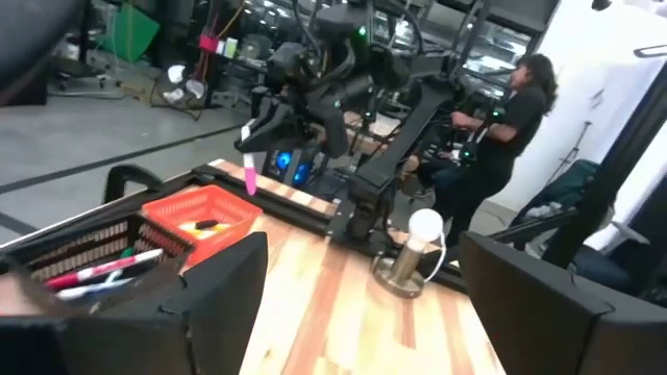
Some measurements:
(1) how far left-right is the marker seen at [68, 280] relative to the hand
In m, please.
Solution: left by 0.311
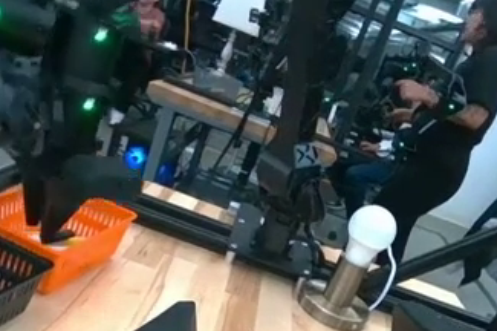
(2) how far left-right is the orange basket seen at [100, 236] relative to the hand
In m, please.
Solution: left by 0.171
